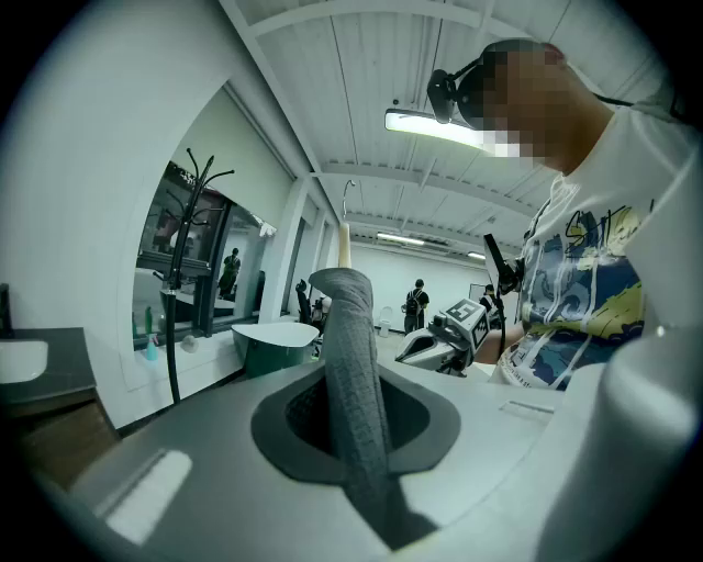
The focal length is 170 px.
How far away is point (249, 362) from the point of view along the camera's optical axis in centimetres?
113.4

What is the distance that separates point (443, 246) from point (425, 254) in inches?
19.94

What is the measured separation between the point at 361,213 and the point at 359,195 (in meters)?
0.678

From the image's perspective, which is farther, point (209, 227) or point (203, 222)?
point (209, 227)

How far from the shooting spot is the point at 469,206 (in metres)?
2.235

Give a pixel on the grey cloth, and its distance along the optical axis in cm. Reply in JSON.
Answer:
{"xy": [356, 372], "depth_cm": 8.2}

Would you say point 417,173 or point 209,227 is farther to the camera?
point 417,173

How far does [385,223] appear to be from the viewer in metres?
3.464

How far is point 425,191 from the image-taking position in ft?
7.316

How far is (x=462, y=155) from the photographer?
1365 mm

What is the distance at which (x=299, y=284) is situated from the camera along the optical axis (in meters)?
2.440

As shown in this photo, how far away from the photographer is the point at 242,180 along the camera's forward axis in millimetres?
1237

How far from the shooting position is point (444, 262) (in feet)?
13.505

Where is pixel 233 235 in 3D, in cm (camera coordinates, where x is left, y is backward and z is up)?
(125.6, -151.6, 46.4)

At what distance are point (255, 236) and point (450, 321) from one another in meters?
2.177

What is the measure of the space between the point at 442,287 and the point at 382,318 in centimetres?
180.4

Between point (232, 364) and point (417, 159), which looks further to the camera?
point (417, 159)

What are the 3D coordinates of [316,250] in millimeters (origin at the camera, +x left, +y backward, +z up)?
(630, -2939, 512)
